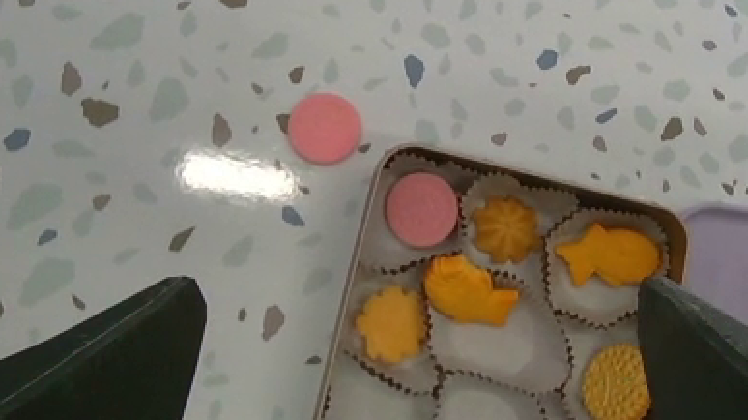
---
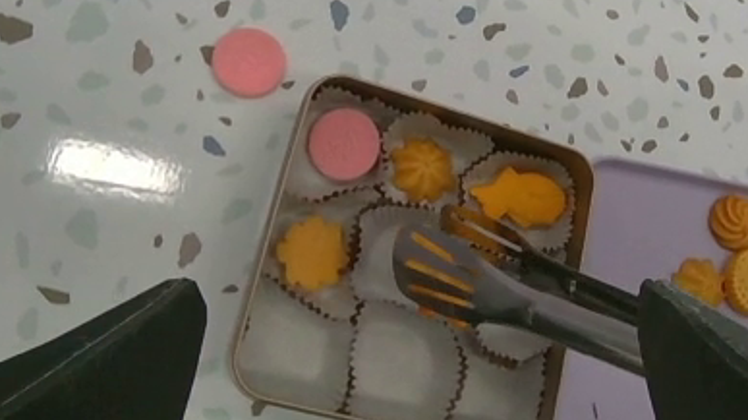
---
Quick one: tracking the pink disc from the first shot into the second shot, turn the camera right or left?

left

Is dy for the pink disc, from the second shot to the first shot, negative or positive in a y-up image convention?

negative

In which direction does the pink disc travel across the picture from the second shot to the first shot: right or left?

right

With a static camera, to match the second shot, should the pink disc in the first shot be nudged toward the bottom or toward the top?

toward the top

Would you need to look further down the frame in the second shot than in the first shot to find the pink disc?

no

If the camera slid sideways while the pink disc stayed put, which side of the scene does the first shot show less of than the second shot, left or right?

right

